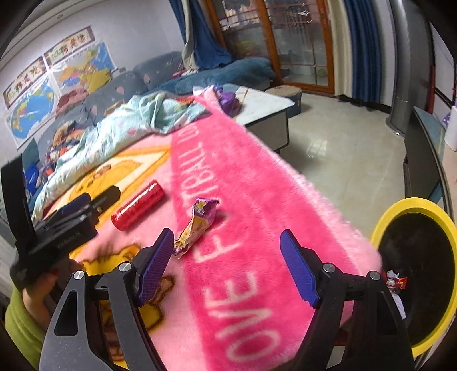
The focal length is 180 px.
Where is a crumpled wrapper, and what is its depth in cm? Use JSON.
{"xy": [196, 225], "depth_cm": 19.2}
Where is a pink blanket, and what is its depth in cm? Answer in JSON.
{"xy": [257, 199], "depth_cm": 21.6}
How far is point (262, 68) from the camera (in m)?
1.69
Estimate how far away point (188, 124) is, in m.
0.44
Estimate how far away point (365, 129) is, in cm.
108.3
